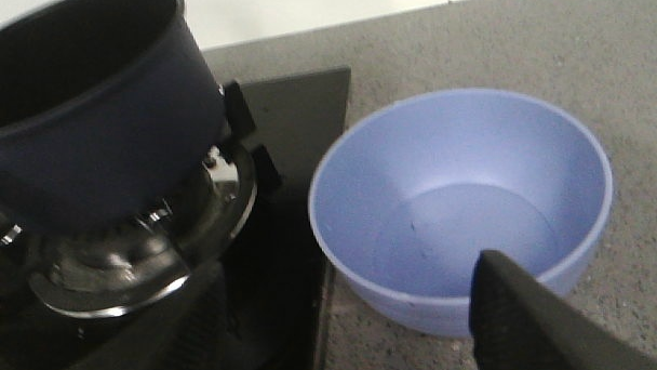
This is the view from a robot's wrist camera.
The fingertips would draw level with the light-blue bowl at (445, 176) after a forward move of 21.4 centimetres.
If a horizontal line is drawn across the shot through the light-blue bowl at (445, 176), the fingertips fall below it.
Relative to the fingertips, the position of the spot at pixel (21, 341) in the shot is lower.
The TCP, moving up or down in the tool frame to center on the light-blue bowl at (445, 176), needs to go 6.5 centimetres down.
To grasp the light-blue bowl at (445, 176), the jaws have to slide right.
